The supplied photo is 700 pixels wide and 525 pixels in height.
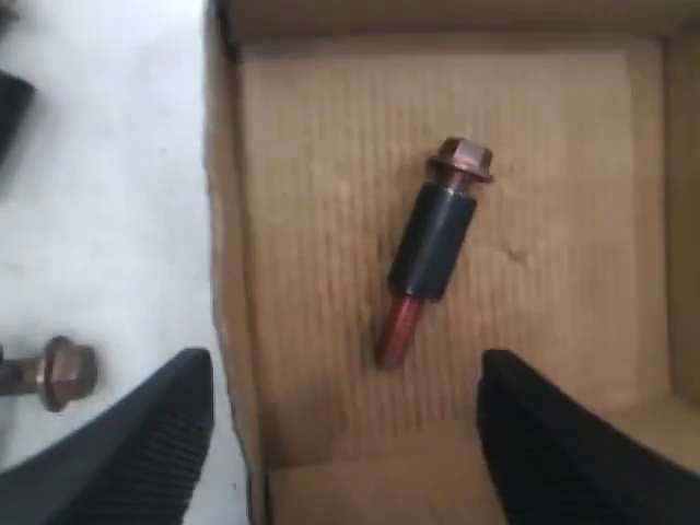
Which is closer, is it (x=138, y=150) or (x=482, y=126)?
(x=138, y=150)

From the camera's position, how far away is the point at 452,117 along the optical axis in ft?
0.570

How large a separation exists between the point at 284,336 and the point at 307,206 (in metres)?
0.042

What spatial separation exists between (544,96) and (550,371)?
9.5 cm

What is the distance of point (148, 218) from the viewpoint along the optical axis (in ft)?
0.517

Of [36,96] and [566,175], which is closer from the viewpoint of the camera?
[36,96]

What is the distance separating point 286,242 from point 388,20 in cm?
7.5

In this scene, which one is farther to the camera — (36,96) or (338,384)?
(338,384)

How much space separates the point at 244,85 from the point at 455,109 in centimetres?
6.7

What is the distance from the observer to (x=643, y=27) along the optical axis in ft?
0.597

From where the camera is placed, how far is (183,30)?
0.511 ft

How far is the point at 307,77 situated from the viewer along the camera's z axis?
16.3cm

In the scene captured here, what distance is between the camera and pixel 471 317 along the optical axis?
0.594 ft

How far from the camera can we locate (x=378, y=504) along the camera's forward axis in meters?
0.144

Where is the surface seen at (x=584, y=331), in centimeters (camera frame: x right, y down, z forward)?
(8.2, 3.3, 19.0)

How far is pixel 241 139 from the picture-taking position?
0.160 metres

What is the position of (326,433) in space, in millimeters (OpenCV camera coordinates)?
(-8, 63, 174)
